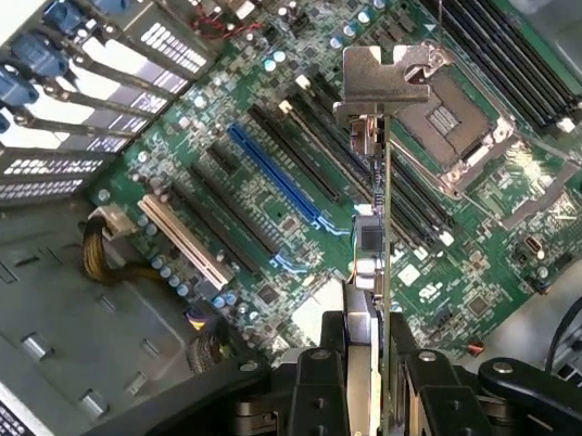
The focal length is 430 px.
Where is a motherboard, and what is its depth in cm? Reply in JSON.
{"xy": [241, 191], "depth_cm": 31.5}
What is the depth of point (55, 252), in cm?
25.8
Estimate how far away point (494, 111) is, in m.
0.307
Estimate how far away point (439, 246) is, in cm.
29.7
